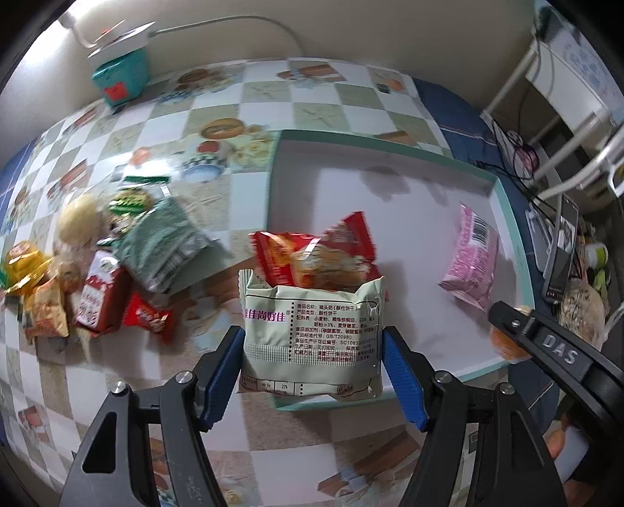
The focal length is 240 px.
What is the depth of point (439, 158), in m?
0.228
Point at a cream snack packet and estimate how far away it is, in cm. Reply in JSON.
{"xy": [308, 340], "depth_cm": 10.2}
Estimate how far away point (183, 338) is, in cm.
16.6
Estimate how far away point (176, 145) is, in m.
0.216
